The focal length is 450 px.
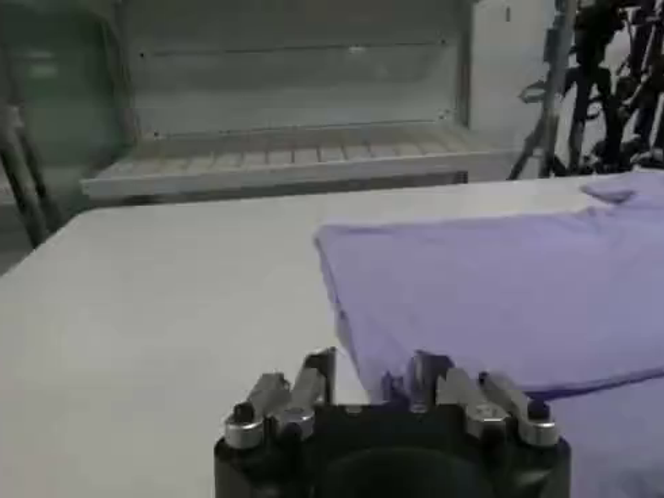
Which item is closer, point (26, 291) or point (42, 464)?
point (42, 464)

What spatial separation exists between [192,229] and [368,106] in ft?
2.919

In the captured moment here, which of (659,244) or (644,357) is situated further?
(659,244)

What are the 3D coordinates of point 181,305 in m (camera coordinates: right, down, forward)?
(-0.113, 0.043, 0.342)

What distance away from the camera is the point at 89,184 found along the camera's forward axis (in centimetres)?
91.1

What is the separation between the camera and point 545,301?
0.319m

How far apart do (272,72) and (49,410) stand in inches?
43.01

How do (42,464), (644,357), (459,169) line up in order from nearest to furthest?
(42,464) → (644,357) → (459,169)

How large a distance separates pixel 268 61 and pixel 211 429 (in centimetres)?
111.8

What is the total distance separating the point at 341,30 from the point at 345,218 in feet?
2.826

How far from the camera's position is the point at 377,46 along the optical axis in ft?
3.890

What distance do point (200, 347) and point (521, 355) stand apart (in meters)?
0.203

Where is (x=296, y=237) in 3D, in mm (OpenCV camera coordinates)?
(-35, -11, 449)

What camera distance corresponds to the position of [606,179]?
562mm

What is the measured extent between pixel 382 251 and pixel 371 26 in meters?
0.961

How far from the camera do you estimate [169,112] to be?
120.7cm

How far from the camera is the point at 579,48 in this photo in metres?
1.042

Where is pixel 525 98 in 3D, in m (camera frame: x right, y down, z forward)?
(0.543, -0.423, 1.230)

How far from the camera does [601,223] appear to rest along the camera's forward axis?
1.427ft

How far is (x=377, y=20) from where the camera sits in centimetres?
116.2

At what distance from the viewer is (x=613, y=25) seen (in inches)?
38.20

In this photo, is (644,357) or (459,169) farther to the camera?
(459,169)

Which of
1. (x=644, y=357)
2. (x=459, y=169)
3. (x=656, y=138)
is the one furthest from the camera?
(x=656, y=138)
